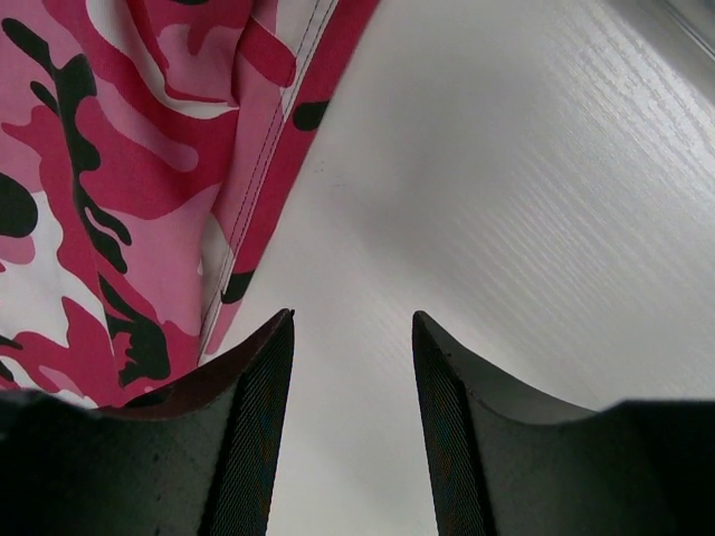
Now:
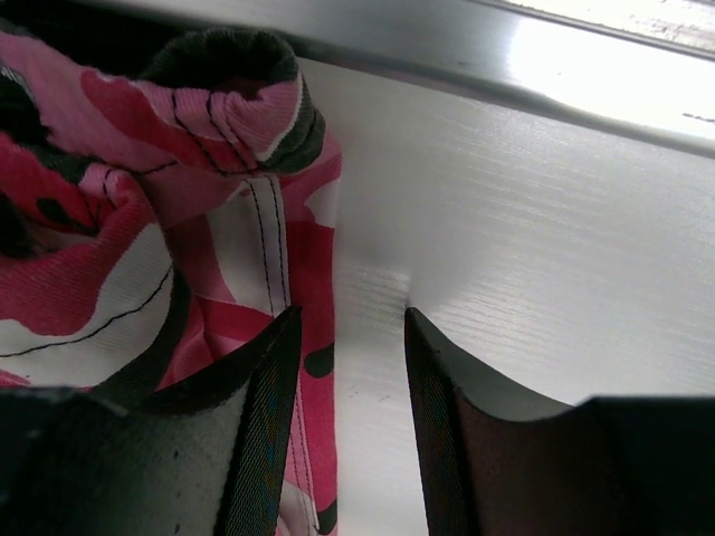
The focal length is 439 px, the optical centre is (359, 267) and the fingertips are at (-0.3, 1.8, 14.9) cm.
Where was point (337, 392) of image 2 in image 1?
[308, 160]
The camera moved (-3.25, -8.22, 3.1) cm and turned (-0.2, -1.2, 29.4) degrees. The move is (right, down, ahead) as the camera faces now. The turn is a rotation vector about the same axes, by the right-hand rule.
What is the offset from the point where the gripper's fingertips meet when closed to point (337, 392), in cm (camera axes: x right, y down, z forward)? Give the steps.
Match in image 1: (308, 160)
Lens distortion: small
With the camera's turn undone = (308, 160) rotated by (0.2, 1.2, -29.4) degrees = (271, 195)
Shift in y = 195 - 392 = -197 px
Pixels from centre = 195 - 267 = -72 px
Depth = (focal length * move down - pixels from centre * move ahead) / shift = (439 * (-8.22) - (-72) * 3.1) / (-197) = (-3608.58 - (-223.2)) / (-197) = -3385.38 / (-197) = 17.2 cm
Right of the camera = (x - centre x) * depth / focal length = (337 - 359) * 17.2 / 439 = -0.9 cm
Down from the camera = (y - centre y) * depth / focal length = (392 - 267) * 17.2 / 439 = 4.9 cm
From the fingertips = (right, down, depth) - fingertips = (-0.9, 4.9, 17.2) - (-0.3, 1.8, 14.9) = (-0.6, 3.1, 2.3) cm
Would the fingertips close on that exact spot? no
